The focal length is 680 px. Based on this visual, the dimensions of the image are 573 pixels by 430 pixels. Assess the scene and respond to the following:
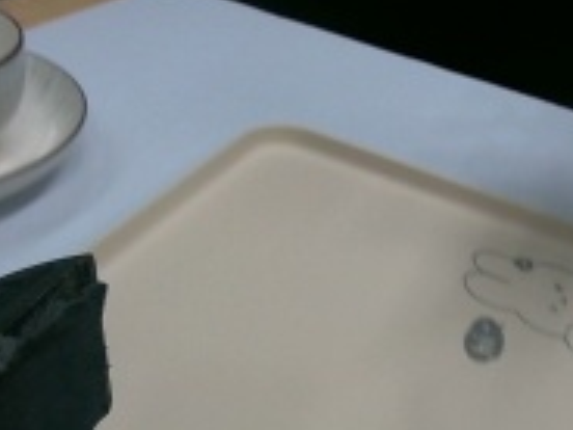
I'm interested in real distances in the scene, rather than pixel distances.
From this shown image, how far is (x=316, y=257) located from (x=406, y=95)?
0.232 m

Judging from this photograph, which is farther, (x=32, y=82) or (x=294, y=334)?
(x=32, y=82)

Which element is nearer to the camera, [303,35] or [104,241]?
[104,241]

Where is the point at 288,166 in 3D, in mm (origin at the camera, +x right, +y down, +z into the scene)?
(2, -29, 422)

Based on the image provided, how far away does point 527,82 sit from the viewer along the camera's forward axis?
1088mm

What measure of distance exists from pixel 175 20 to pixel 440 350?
41.1 cm

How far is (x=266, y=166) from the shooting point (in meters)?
0.419

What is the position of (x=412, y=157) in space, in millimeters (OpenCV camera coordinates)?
(86, -38, 452)

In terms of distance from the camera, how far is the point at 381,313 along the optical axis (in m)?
0.321

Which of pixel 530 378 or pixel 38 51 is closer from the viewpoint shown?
pixel 530 378

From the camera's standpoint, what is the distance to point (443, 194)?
408 millimetres

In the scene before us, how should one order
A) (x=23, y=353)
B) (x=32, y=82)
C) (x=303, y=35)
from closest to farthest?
1. (x=23, y=353)
2. (x=32, y=82)
3. (x=303, y=35)

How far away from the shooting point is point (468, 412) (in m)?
0.275

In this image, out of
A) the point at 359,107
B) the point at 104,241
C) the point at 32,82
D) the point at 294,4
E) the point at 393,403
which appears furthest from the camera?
the point at 294,4

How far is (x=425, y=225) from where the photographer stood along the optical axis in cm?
38.5

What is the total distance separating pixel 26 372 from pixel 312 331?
0.781ft

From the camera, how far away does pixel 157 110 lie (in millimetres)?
466

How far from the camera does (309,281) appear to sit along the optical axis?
33.5 cm

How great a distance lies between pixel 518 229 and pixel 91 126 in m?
0.269

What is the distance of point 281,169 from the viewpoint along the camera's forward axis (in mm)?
417

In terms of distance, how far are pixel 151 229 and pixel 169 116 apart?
0.131 meters

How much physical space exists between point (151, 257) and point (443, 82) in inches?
12.87

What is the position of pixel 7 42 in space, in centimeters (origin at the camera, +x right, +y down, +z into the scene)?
(-14.2, -8.8, 37.5)
